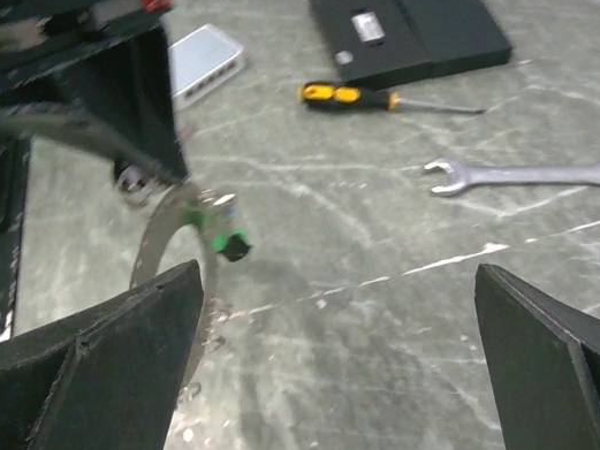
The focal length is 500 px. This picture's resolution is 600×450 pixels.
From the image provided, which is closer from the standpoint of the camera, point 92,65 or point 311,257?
point 92,65

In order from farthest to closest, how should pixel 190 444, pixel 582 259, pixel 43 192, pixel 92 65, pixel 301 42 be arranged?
1. pixel 301 42
2. pixel 43 192
3. pixel 582 259
4. pixel 190 444
5. pixel 92 65

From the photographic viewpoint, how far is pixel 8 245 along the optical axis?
49.3cm

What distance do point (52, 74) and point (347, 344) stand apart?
301 mm

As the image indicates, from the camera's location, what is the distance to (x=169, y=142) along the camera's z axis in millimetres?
255

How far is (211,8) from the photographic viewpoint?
0.65 m

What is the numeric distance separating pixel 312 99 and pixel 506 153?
0.688 ft

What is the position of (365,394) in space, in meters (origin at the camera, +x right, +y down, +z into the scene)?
(0.052, 0.132, 0.389)

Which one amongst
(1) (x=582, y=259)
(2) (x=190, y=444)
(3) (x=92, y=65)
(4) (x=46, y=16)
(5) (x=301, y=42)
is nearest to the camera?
(4) (x=46, y=16)

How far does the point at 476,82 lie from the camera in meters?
0.55

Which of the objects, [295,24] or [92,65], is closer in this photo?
[92,65]

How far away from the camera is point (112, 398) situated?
10.1 cm

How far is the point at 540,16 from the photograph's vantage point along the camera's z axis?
0.60m

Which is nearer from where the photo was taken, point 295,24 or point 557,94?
point 557,94

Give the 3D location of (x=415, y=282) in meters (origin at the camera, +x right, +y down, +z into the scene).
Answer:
(0.102, 0.050, 0.432)

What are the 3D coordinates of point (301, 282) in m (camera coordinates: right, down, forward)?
(0.002, 0.050, 0.443)

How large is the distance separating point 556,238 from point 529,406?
1.277 feet

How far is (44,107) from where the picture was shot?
17.6cm

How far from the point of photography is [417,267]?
440 millimetres

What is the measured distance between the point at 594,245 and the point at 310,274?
26.3cm

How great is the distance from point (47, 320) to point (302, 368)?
8.74 inches

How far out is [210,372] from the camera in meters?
0.41

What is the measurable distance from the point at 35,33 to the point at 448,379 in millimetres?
352
